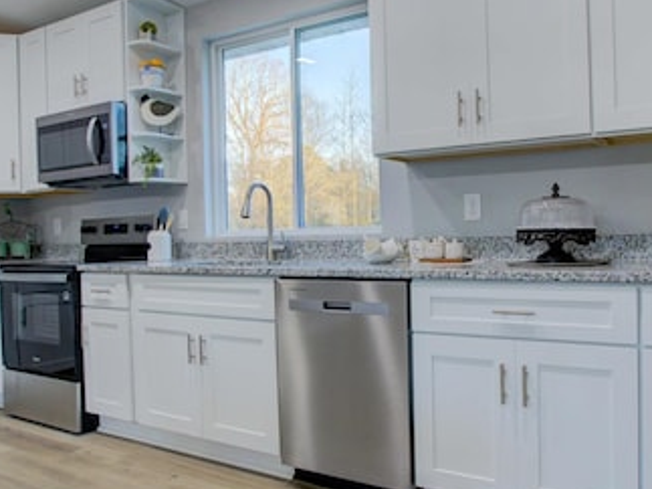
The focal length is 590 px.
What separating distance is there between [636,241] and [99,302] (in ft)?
8.49

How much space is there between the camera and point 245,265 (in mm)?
2725

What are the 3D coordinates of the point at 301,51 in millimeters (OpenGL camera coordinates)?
(-126, 1076, -3287)

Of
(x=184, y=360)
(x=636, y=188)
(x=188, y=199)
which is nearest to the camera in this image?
(x=636, y=188)

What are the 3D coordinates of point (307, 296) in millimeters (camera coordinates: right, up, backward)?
(-65, -202, -2343)

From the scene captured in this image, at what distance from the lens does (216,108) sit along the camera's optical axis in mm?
3642

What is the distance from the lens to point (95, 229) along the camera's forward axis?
3.95 metres

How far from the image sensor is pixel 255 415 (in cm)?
256

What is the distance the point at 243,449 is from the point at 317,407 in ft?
1.81

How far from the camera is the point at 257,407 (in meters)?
2.56

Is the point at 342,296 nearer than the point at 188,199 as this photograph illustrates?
Yes

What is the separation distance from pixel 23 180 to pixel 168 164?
1.14m

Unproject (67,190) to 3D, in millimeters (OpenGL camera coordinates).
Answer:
(-1747, 368, -4146)

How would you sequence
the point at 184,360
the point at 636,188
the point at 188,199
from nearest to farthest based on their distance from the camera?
the point at 636,188
the point at 184,360
the point at 188,199

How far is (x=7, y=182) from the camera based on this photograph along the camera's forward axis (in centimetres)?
410

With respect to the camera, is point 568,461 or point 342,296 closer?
point 568,461

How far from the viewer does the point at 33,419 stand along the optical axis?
11.5 ft

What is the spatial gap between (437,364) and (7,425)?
105 inches

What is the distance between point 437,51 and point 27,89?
9.72 ft

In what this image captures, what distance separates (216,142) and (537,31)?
2.10 meters

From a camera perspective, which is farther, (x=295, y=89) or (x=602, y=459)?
(x=295, y=89)

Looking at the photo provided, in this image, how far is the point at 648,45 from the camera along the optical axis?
6.31 feet

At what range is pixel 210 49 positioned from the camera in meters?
3.63
